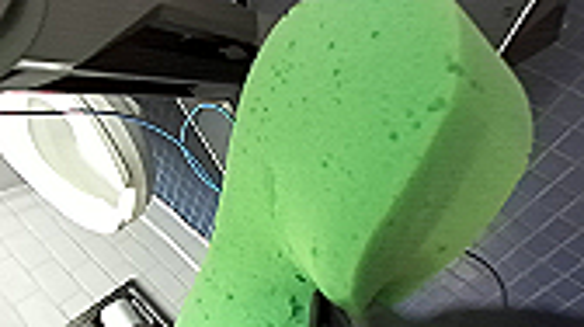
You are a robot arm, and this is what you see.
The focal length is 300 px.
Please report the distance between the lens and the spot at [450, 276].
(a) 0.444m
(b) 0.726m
b
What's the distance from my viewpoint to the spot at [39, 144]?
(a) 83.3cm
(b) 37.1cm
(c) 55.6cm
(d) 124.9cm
a
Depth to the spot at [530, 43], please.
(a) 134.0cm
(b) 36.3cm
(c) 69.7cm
b
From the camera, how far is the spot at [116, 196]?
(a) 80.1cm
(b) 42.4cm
a
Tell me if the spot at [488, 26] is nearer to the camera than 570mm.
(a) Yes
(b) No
a
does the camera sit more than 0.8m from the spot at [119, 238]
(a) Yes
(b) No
a
